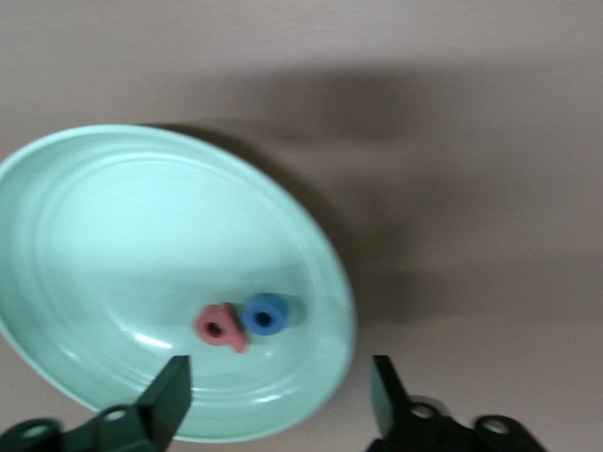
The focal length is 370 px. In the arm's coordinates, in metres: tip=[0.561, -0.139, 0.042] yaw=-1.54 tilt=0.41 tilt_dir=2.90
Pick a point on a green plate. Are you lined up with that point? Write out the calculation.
Green plate: pixel (135, 226)
Where the gripper would land: (293, 311)
Error right in the image ≈ -0.084 m
Error up in the image ≈ 0.046 m
Image right, in the arm's axes = (cos(yaw), sin(yaw)) = (cos(-1.54), sin(-1.54)) = (0.031, -1.000)
Image up, in the arm's axes = (-sin(yaw), cos(yaw)) = (1.000, 0.031)
Move = error right × image right + error up × image up = -0.084 × (0.031, -1.000) + 0.046 × (1.000, 0.031) = (0.043, 0.085) m
New position = tip + move = (0.561, -0.139) + (0.043, 0.085) = (0.604, -0.054) m
Distance to move = √(0.043² + 0.085²) = 0.095 m
Lined up (within 0.02 m)? 0.095 ≥ 0.02, so no
